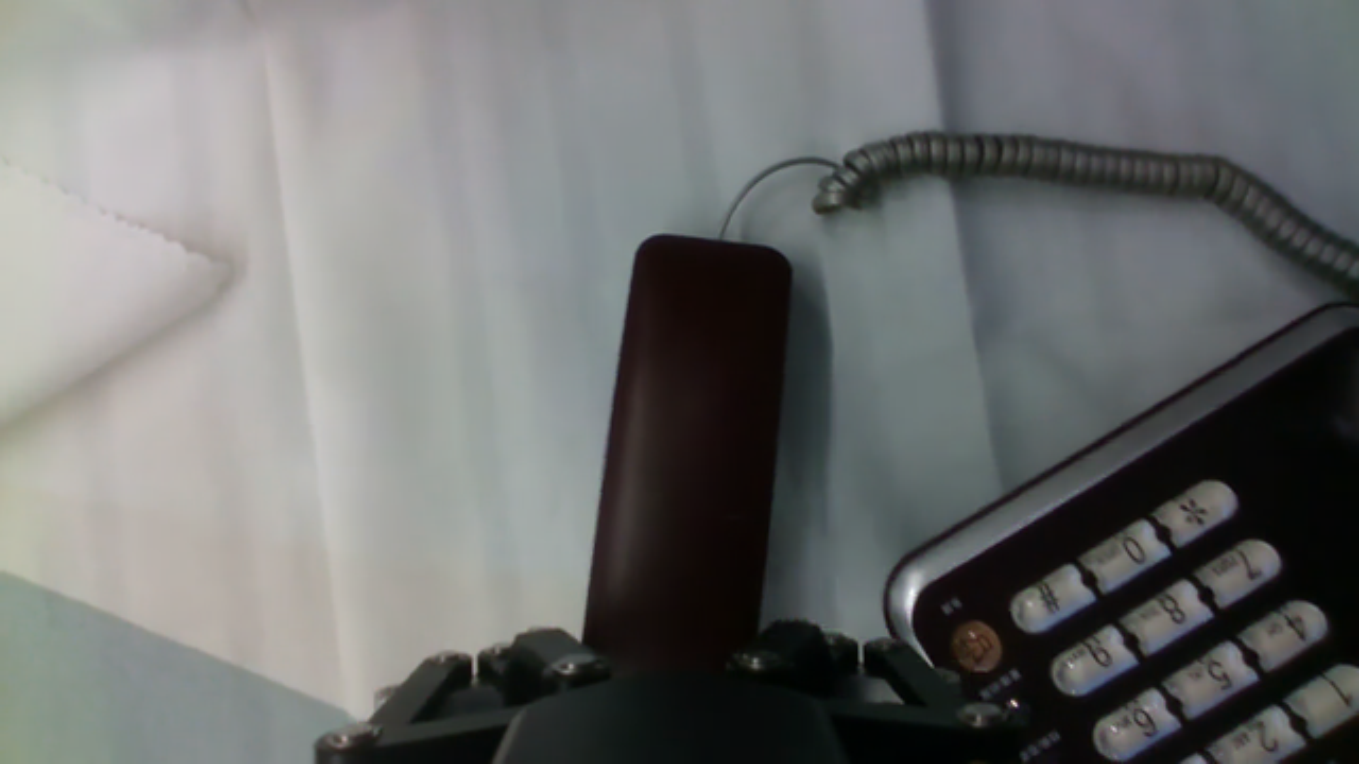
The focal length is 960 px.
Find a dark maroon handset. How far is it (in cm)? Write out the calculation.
Position in the image: (682, 533)
Endpoints: (608, 449), (773, 470)
Apparent span = √((773 − 608)² + (470 − 449)²) = 166 px
True span ≈ 4.5 cm
Distance = focal length × true span / apparent span = 960 × 4.5 / 166 = 26.0 cm
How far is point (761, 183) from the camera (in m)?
0.296
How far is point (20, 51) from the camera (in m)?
0.304
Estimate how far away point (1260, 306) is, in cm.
29.0
